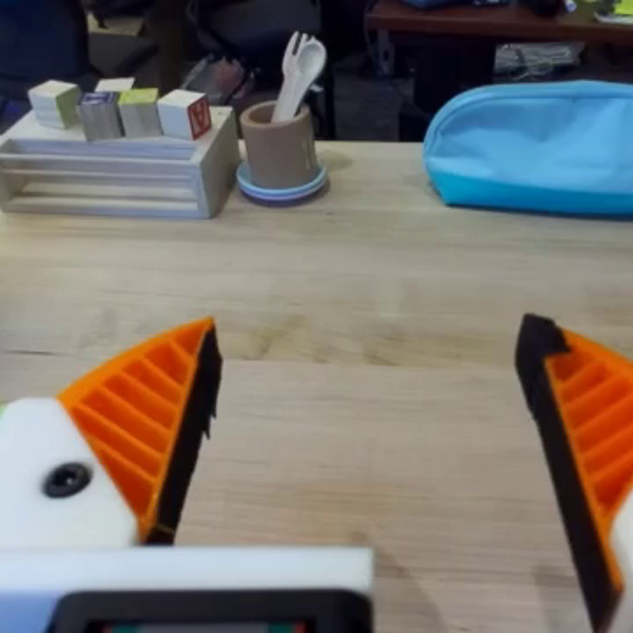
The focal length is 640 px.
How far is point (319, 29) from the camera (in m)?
2.328
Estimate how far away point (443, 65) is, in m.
1.455
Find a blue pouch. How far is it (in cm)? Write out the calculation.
Position in the image: (584, 148)
Endpoints: (573, 214), (583, 82)
Span in the image = sqrt((583 - 573)^2 + (214 - 82)^2) = 132 px
Real span: about 10.1 cm
Distance from the camera = focal length * real span / span in the image = 640 * 10.1 / 132 = 49.0 cm
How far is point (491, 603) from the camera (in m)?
0.285
